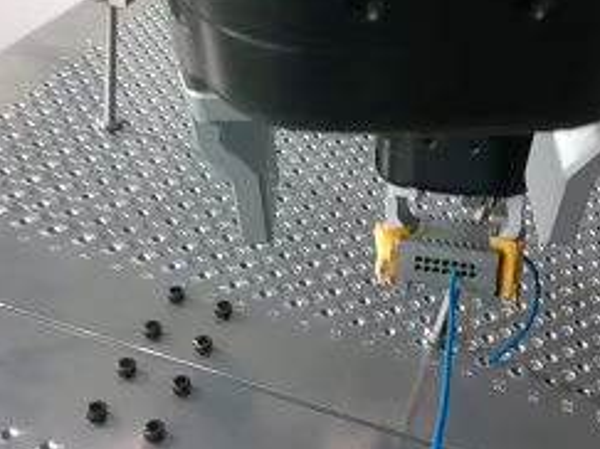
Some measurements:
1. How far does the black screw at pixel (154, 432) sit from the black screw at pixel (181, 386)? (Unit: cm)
I get 3.1cm.
